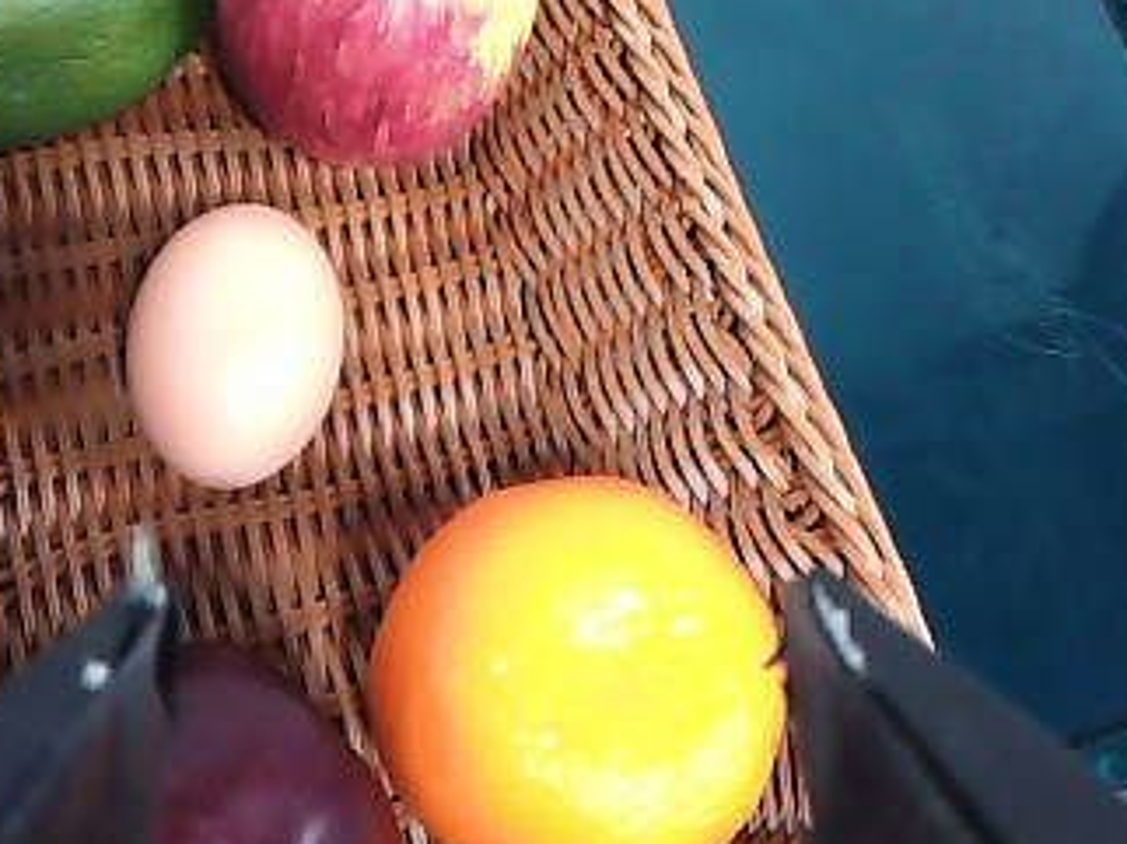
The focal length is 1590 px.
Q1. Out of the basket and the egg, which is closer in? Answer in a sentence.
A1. Of the basket and the egg, the shallower in depth is the egg.

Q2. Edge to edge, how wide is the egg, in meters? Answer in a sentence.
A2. The span of the egg from edge to edge is 0.042 m.

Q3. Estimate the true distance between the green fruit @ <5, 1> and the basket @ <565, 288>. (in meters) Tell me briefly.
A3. Straight-line distance, the green fruit @ <5, 1> to the basket @ <565, 288>: 0.139 m.

